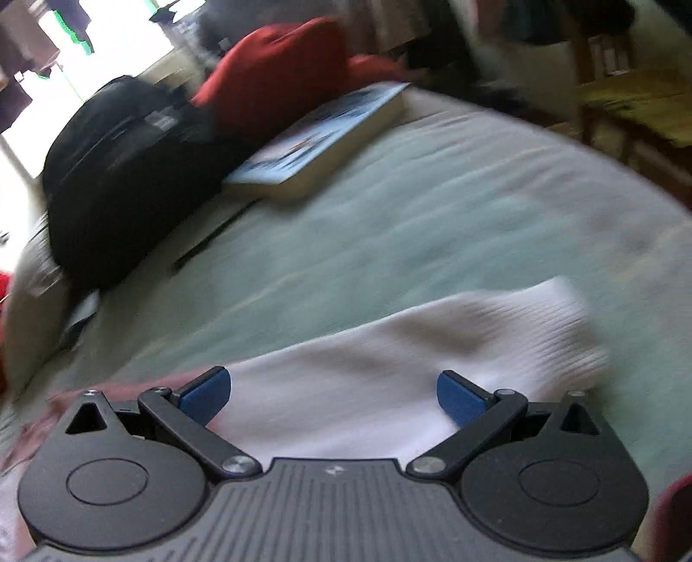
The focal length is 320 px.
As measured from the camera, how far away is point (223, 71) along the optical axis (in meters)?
0.500

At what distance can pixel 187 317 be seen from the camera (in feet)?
0.926

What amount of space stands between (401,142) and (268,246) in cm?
19.4

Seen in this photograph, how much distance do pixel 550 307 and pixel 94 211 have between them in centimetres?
49.6

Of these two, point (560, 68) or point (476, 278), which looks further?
point (560, 68)

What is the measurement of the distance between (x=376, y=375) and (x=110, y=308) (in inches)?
17.54

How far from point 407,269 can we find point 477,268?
4.6 cm

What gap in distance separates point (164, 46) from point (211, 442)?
2.497 metres

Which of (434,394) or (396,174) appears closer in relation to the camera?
(434,394)

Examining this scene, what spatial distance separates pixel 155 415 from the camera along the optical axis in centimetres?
7.1

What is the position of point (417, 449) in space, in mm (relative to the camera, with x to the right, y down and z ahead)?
(35, 65, 124)

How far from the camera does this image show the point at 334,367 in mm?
176

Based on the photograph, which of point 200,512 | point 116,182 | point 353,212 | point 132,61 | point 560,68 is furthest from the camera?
point 132,61

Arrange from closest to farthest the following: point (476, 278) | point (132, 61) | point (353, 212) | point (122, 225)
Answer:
point (476, 278), point (353, 212), point (122, 225), point (132, 61)

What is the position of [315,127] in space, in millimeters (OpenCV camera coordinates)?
(-27, -246, 420)

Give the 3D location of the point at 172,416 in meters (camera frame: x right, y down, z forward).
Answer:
(-0.042, 0.031, 0.072)

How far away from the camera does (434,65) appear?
1.270 meters

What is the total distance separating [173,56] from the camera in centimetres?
148.9

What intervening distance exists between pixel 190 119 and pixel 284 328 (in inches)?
14.72

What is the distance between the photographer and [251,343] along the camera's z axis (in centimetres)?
22.2

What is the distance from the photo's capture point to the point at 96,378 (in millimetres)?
300

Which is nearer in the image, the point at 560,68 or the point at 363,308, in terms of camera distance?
the point at 363,308

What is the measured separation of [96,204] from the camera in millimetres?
335
